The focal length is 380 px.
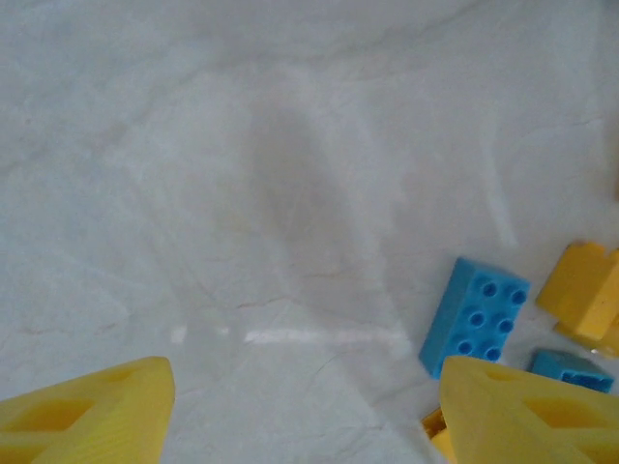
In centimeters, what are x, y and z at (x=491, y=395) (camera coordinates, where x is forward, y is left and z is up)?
(7.0, -3.5, -3.0)

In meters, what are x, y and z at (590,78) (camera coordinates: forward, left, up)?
(0.184, -0.140, 0.076)

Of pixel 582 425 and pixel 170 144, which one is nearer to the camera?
pixel 582 425

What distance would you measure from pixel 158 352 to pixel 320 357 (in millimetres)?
89

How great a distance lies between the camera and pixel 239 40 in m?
0.169

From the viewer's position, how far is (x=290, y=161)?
184mm

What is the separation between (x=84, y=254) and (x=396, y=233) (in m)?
0.158

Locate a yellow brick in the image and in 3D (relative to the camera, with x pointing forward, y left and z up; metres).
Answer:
(585, 295), at (0.185, -0.138, -0.031)

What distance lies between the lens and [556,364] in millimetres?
203

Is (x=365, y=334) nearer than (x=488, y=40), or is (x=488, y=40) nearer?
(x=488, y=40)

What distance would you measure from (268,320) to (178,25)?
14.8 cm

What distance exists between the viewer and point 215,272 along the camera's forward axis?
195 mm

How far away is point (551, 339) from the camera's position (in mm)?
219

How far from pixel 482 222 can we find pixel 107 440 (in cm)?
18.9

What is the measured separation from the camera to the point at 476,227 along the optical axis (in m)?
0.199

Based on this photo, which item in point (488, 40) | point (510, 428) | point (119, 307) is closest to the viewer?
point (510, 428)

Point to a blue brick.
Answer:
[474,314]

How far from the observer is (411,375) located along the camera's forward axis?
21.9cm

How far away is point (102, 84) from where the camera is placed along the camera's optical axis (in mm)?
170
